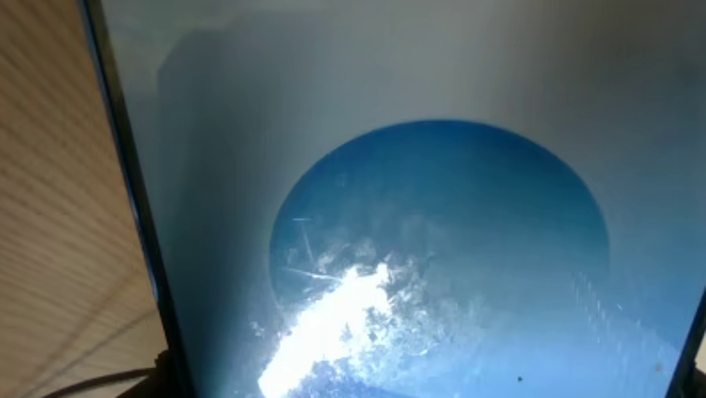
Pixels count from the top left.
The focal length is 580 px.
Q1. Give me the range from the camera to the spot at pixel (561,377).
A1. 83 millimeters

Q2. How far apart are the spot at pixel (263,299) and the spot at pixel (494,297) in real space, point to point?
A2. 32 millimeters

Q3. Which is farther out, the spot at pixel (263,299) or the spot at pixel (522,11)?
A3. the spot at pixel (263,299)

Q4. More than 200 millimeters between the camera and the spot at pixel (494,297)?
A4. no

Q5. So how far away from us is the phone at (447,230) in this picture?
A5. 75 millimeters

